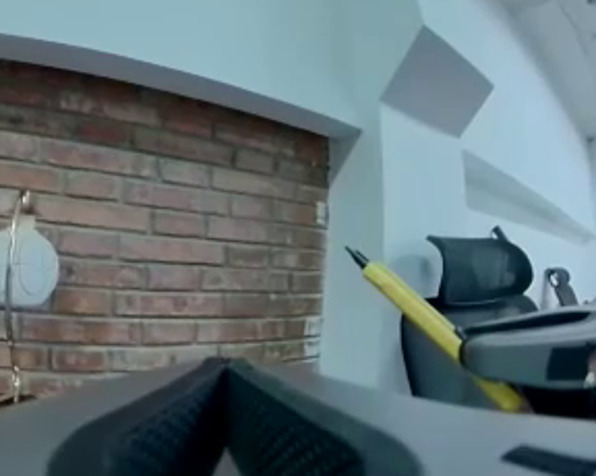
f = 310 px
Check which of the point at (276, 205) and the point at (276, 81) is farther from the camera. Answer: point at (276, 205)
From where this photo was taken, how far away is the point at (145, 160)? In centimetres, please. No need to be exact. Digits only. Answer: 59
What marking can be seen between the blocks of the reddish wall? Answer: Pale lines of mortar run between them.
I'm trying to figure out if the spot near (435, 323) or the point at (168, 83) is closer to the camera. Which? Answer: spot near (435, 323)
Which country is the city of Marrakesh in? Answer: Morocco
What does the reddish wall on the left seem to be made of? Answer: It seems to be made of bricks.
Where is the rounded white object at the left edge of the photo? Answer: In front of the reddish wall
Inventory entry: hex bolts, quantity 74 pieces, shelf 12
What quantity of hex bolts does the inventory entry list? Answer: The entry lists 74 pieces.
